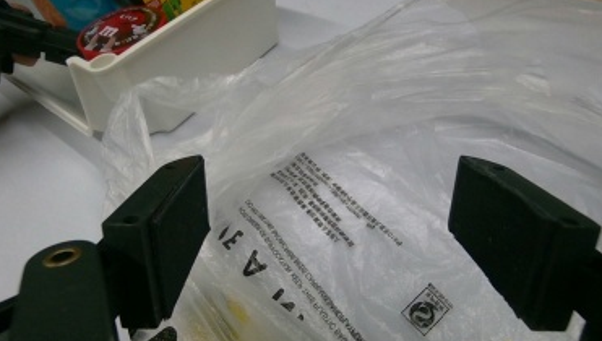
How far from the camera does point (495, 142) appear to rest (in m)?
0.23

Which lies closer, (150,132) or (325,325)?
(325,325)

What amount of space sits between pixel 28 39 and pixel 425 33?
0.28m

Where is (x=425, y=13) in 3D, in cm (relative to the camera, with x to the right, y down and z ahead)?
(6.8, -8.5, 19.0)

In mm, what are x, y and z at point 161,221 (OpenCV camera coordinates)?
(-28, 10, 70)

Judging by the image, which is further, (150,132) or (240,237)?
(150,132)

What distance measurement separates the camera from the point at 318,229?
0.21m

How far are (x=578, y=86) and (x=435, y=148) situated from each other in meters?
0.08

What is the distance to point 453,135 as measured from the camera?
0.24m

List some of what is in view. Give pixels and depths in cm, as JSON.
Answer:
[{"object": "plastic bag", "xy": [408, 181], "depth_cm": 22.4}]

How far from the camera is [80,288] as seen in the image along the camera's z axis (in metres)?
0.06

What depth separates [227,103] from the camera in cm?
22.3

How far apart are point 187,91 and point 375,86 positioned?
4.68 inches

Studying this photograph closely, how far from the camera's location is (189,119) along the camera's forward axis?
0.955 feet

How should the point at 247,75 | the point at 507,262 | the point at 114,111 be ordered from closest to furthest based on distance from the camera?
1. the point at 507,262
2. the point at 114,111
3. the point at 247,75

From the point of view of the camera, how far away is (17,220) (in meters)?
0.25

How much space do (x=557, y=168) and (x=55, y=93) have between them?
423mm

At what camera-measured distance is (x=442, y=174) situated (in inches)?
8.79
